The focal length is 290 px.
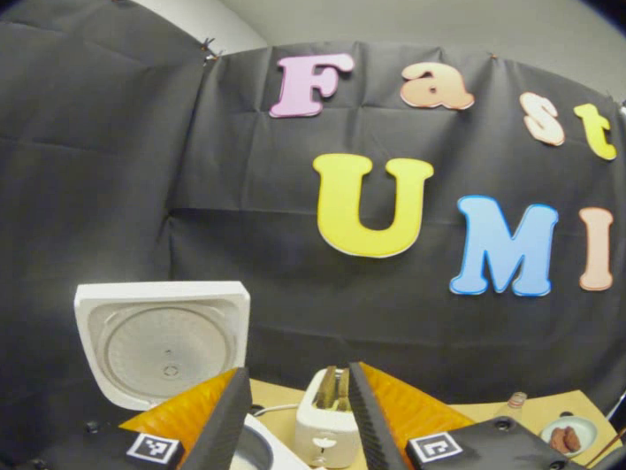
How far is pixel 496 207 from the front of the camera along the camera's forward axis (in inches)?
29.10

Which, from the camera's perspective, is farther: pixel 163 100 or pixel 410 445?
pixel 163 100

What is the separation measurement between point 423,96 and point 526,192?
503 mm

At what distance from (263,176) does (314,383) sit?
723 millimetres

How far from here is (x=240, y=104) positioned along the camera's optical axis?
960 millimetres

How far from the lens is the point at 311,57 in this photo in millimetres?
912

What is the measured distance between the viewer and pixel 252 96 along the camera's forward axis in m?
0.95

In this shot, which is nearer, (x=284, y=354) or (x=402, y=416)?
(x=402, y=416)

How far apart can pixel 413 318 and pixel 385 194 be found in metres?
0.44

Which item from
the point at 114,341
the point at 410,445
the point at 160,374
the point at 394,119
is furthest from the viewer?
the point at 394,119

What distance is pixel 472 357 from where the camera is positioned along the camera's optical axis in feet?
2.37

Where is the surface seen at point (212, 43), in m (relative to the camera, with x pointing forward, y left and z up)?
(1.016, 0.469, 1.080)

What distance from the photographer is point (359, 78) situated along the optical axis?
2.864 feet

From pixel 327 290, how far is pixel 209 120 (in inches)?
33.27

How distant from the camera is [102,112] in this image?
62.5 cm

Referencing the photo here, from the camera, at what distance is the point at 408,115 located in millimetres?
824

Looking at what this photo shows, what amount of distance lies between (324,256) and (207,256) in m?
0.40

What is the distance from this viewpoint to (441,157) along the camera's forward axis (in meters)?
0.80

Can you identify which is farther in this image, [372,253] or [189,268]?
[189,268]

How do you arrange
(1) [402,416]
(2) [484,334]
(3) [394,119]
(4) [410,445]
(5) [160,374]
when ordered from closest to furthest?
1. (4) [410,445]
2. (1) [402,416]
3. (5) [160,374]
4. (2) [484,334]
5. (3) [394,119]

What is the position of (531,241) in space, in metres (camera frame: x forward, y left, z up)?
(0.701, -0.702, -0.011)

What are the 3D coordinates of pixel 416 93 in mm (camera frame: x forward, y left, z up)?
(824, -365, 563)

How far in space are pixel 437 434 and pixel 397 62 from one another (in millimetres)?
1163
